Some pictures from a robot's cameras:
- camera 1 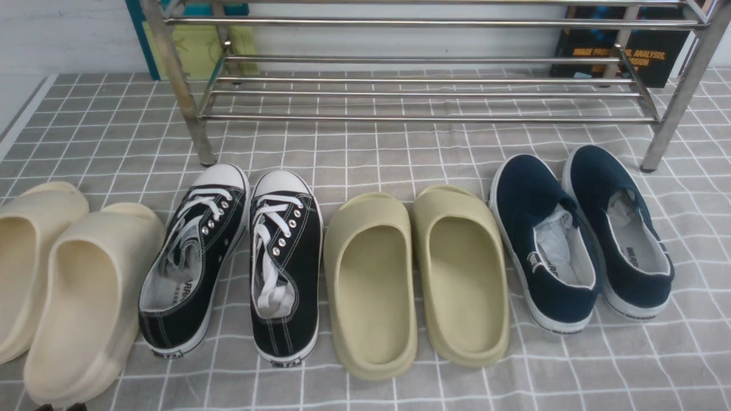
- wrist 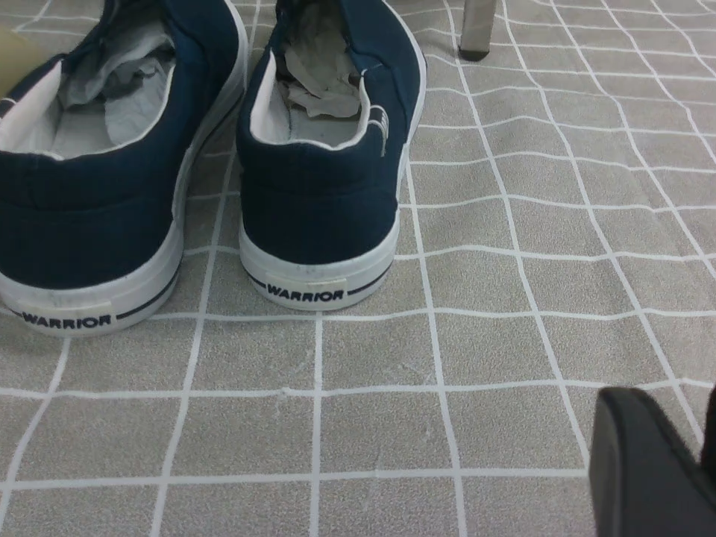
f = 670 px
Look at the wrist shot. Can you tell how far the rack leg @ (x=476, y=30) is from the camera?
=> 0.465 metres.
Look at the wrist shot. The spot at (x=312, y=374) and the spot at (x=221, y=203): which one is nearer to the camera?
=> The spot at (x=312, y=374).
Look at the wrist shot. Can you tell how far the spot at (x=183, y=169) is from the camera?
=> 0.296 metres.
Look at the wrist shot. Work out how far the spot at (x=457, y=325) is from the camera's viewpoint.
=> 0.288 metres.
